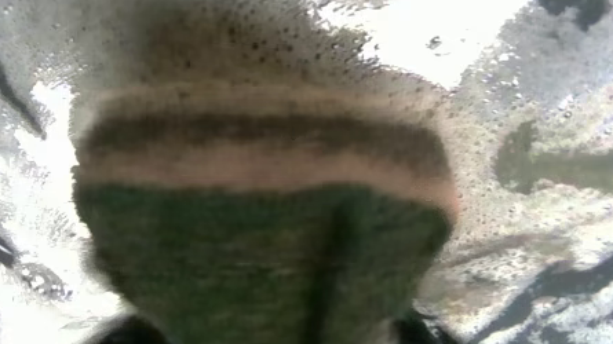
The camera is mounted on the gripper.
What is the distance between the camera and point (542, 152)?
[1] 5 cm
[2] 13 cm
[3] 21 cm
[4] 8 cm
4
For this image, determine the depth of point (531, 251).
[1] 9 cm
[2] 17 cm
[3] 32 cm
1
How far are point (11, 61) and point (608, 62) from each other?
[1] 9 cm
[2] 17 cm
1
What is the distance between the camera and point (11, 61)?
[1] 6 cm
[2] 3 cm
1
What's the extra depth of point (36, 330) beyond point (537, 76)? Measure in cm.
2 cm
